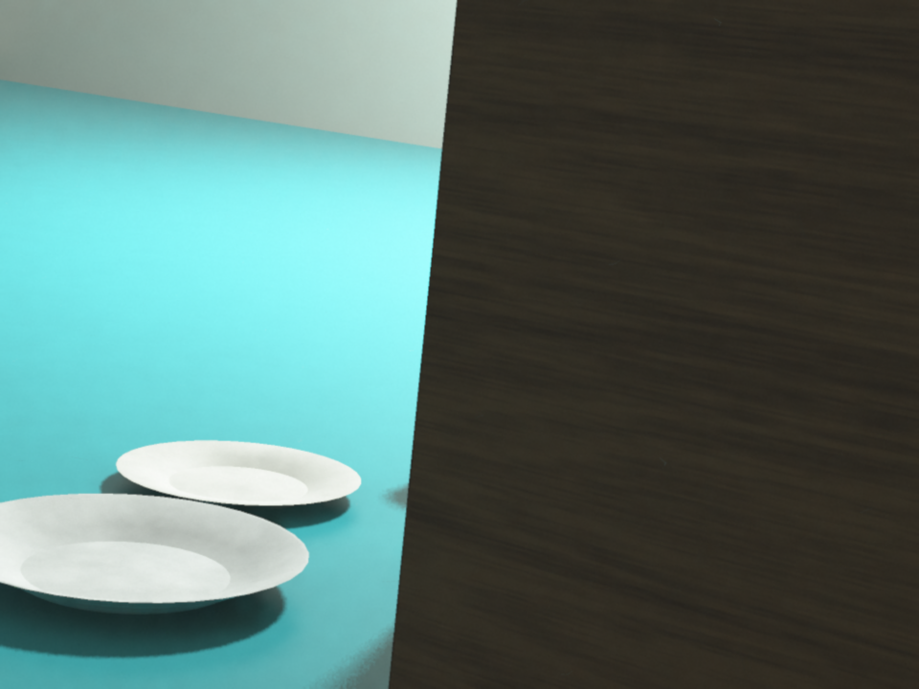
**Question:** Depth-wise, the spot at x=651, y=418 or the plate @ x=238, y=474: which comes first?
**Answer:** spot at x=651, y=418

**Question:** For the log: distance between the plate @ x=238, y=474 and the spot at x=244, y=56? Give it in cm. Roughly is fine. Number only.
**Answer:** 422

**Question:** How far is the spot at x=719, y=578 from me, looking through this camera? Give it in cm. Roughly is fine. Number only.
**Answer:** 82

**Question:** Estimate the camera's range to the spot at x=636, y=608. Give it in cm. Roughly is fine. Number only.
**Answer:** 85

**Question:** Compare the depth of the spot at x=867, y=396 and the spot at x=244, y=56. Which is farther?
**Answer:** spot at x=244, y=56

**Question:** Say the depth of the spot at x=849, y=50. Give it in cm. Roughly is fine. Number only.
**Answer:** 77

